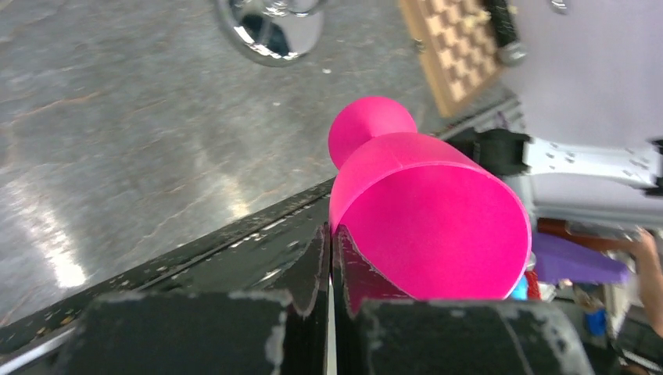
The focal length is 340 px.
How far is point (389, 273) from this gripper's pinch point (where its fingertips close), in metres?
0.04

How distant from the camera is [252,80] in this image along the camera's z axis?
16.97 inches

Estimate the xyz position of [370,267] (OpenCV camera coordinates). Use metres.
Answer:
(0.009, 0.022, 0.096)

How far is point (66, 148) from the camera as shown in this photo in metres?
0.33

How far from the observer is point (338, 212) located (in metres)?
0.13

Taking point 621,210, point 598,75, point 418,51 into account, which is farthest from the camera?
point 621,210

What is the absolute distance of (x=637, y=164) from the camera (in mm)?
508

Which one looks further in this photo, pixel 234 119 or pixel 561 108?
pixel 561 108

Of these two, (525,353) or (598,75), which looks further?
(598,75)

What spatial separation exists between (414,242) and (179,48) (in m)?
0.35

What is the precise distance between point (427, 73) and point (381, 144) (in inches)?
20.57

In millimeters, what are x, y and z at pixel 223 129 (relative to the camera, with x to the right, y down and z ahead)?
(-139, -73, 413)

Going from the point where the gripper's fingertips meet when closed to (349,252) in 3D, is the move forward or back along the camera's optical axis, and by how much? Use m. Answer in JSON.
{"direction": "back", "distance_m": 0.043}

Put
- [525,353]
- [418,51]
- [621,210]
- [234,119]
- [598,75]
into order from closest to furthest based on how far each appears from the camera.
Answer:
[525,353] → [234,119] → [418,51] → [598,75] → [621,210]

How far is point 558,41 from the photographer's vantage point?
70.3 cm

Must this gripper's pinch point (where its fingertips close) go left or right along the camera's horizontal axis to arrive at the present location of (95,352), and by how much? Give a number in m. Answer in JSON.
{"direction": "left", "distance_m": 0.020}

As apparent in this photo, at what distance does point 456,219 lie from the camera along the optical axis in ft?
0.57

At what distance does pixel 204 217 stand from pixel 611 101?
793 mm

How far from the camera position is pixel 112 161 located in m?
0.35

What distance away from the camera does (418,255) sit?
177 mm

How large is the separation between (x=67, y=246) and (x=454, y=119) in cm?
63.7

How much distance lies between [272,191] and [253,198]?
0.03 m

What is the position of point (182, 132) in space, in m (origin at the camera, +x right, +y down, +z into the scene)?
(-0.178, -0.065, 0.388)

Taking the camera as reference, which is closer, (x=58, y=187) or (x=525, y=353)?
(x=525, y=353)

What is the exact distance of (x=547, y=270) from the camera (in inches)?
31.64

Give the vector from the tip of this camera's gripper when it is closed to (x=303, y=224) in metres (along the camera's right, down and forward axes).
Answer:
(-0.046, 0.033, 0.336)

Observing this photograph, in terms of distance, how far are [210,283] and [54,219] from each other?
0.17 meters
